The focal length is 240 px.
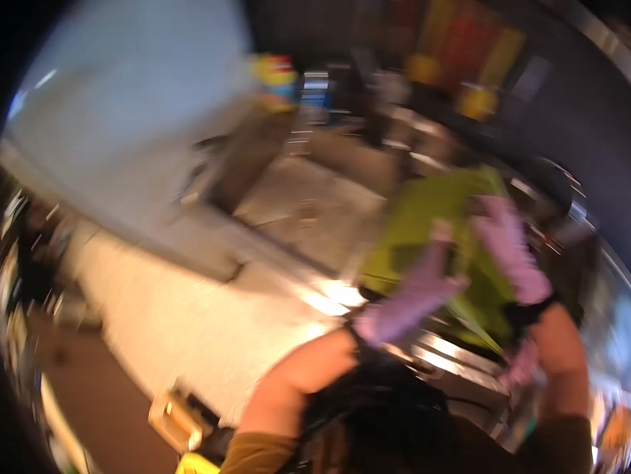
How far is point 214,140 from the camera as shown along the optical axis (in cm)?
76.7

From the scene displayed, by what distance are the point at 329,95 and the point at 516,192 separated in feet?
2.217

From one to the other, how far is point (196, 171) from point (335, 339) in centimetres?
71.4

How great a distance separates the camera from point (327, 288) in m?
0.560

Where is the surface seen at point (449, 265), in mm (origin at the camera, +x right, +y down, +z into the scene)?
(221, 47, 357)

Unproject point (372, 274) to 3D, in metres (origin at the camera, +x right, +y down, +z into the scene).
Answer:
(0.131, 0.086, 0.542)

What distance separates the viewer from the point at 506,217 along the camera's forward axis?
0.973 ft

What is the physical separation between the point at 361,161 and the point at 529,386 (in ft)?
2.970

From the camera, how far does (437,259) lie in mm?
355

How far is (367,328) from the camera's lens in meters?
0.316

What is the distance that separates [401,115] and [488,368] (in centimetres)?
73.2

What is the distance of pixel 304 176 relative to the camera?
93.8 cm

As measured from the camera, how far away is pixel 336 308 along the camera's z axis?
55.7 centimetres

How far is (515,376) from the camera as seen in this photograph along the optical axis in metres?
0.404

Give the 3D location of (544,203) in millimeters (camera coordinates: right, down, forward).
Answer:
(689, -113, 489)

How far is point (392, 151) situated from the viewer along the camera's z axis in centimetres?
70.0
